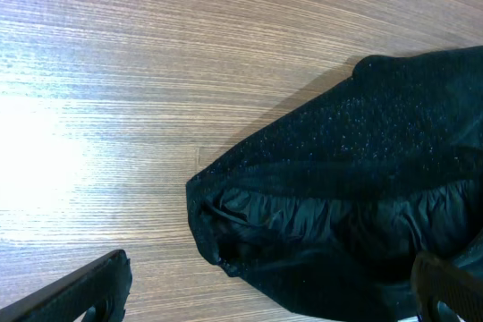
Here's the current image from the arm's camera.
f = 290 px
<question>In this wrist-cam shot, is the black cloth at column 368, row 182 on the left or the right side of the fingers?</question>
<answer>right</answer>
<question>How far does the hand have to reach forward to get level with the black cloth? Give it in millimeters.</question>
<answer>204</answer>
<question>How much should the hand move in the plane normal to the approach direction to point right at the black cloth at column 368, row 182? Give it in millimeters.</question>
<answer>right by 105 and down by 87</answer>
